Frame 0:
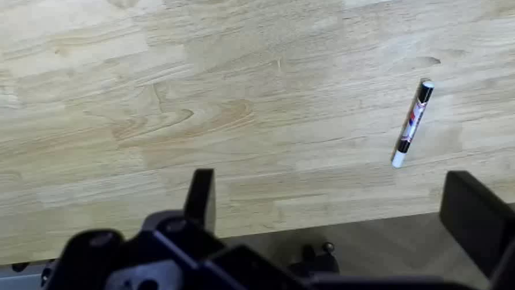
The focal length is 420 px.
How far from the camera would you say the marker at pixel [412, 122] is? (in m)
0.642 metres.
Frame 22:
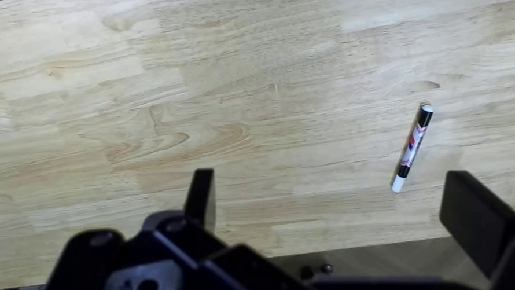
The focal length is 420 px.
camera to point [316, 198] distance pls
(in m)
0.704 metres.
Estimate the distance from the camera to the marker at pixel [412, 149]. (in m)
0.633 metres.
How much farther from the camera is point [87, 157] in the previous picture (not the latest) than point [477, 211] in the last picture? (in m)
0.596 metres.
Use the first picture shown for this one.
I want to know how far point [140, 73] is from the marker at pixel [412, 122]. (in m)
0.420 metres.
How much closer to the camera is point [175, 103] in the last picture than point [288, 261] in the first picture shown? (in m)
1.250 metres.
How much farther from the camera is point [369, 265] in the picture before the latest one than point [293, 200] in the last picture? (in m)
1.155 metres.
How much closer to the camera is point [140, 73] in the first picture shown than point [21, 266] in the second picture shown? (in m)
0.188 metres.
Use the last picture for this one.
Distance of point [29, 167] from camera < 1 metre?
Yep.
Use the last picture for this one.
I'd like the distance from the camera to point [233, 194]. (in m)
0.711 metres.
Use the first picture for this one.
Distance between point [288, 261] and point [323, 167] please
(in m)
1.268 metres.
